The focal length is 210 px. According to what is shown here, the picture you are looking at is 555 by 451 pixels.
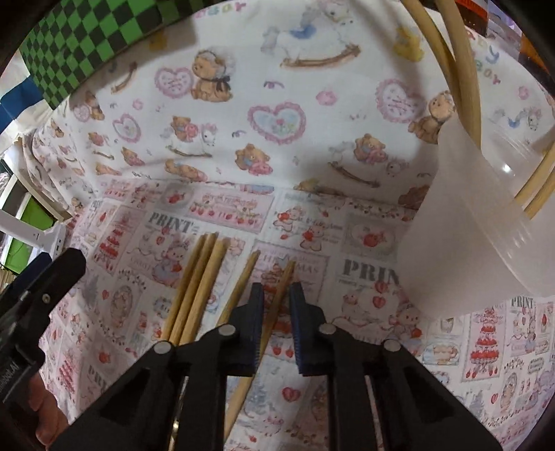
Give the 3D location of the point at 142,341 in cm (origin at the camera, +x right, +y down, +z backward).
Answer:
(-10.0, 8.1, -12.2)

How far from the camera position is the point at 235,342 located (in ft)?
0.250

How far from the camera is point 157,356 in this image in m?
0.061

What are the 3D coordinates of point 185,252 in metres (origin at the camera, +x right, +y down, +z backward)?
(-0.071, 0.014, -0.156)

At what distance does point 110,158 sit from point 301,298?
0.819 feet

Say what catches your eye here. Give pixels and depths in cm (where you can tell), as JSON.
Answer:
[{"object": "pink printed cloth", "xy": [364, 243], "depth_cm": 14.2}, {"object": "frosted cup", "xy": [468, 250]}]

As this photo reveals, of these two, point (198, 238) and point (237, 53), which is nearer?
point (237, 53)

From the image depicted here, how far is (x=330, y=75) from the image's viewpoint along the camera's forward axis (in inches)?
3.25

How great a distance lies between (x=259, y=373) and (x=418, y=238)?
12.3 centimetres

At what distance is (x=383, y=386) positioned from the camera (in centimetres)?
5.1

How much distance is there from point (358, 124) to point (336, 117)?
0.013 metres

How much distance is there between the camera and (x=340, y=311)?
121mm

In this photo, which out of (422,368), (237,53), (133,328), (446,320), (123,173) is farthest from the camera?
(123,173)

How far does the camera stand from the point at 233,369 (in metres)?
0.067

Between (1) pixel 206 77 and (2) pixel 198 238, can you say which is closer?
(1) pixel 206 77

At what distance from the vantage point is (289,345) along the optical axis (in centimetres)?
11.5

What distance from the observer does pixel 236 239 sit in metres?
0.156

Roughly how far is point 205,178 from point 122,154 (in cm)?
10.3
